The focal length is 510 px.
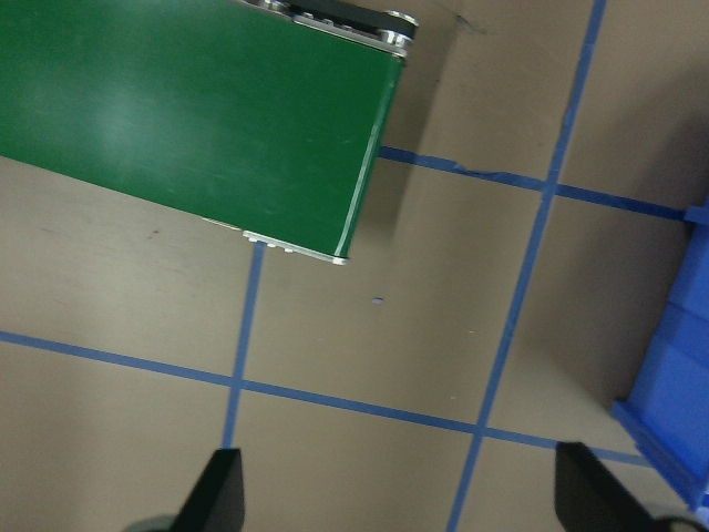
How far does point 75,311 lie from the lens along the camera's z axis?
46.7cm

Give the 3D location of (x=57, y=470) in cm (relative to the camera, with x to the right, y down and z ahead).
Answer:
(-30.4, 20.8, 50.9)

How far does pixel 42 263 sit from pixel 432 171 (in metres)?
0.35

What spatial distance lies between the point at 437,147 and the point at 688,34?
0.22 meters

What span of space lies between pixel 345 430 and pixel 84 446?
0.26 m

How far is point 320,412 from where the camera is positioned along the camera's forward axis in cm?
48.9

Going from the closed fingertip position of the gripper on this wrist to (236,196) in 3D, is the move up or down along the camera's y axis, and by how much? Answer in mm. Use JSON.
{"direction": "up", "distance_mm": 107}

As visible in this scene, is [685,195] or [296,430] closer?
[685,195]

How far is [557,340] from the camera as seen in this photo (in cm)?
46.8

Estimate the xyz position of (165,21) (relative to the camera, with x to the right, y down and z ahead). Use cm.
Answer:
(-13.2, -16.2, 34.3)

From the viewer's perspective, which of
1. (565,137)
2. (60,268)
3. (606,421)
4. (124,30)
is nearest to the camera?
(124,30)

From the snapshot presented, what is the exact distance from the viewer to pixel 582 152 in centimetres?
42.7

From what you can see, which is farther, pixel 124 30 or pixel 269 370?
pixel 269 370

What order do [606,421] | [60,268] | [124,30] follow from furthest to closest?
[606,421], [60,268], [124,30]

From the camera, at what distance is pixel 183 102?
1.164 ft

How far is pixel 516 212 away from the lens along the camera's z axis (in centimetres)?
44.0

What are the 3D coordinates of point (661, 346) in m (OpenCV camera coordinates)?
(0.260, 0.073, 0.442)

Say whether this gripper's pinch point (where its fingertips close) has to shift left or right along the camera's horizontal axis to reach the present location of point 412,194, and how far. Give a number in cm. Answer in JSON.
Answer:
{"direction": "right", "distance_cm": 3.3}

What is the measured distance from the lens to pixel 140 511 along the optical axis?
0.52 m

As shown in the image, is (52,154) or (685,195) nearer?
(52,154)

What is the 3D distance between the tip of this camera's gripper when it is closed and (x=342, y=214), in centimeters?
23.2

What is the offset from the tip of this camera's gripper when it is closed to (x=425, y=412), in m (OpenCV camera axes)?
(0.051, 0.083, 0.328)

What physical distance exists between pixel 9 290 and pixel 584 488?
50.5 cm

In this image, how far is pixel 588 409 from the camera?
485 millimetres

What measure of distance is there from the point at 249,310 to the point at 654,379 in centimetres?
36.1

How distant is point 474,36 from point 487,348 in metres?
0.27

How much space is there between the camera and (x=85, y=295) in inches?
18.24
